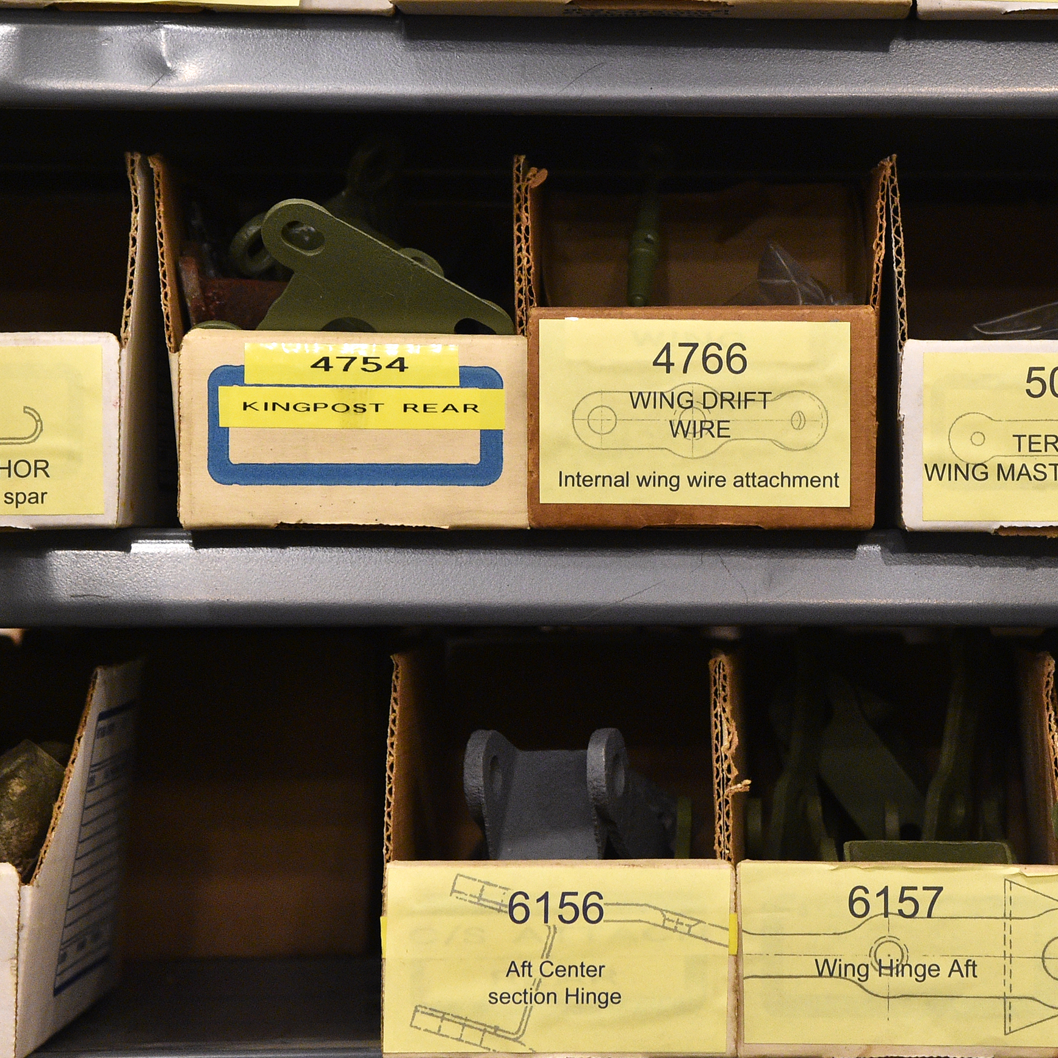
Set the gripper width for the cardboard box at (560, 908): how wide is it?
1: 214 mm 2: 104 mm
2
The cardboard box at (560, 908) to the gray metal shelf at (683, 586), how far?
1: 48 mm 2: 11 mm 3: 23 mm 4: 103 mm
4
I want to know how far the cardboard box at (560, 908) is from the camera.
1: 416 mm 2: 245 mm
1
